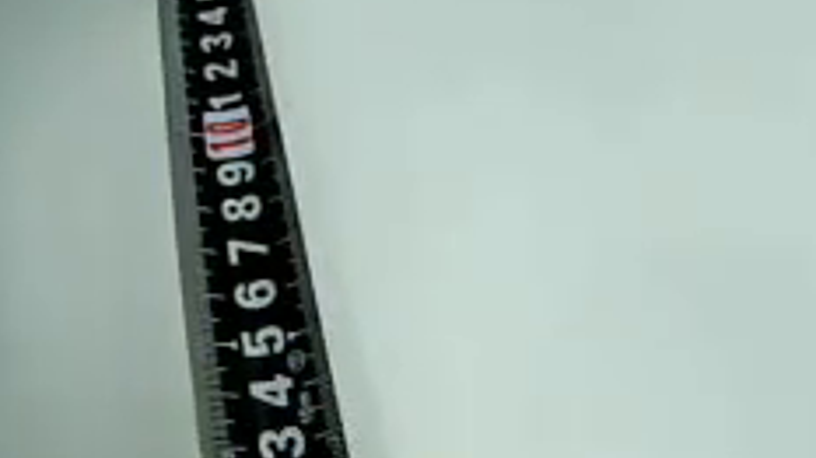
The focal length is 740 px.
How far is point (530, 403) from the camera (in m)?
0.140
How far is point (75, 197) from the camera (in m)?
0.172
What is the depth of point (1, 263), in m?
0.163
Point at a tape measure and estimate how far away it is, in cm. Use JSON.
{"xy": [278, 456], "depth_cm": 12.4}
